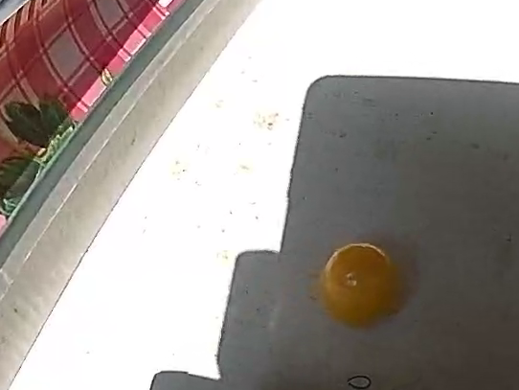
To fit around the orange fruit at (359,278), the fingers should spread 2.0 cm.
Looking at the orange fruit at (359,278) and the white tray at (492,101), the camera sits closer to the orange fruit.
